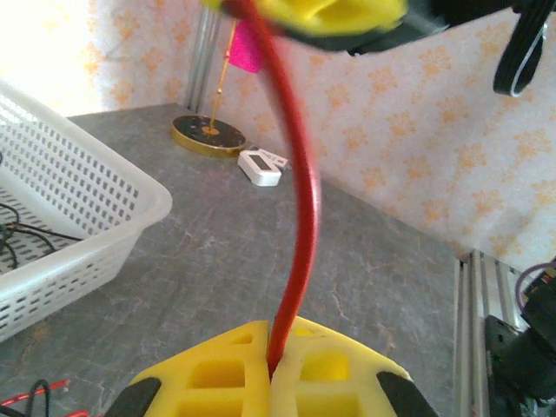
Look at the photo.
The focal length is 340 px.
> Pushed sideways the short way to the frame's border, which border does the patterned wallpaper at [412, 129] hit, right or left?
Right.
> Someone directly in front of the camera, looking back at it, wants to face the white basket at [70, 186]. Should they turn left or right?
Right.
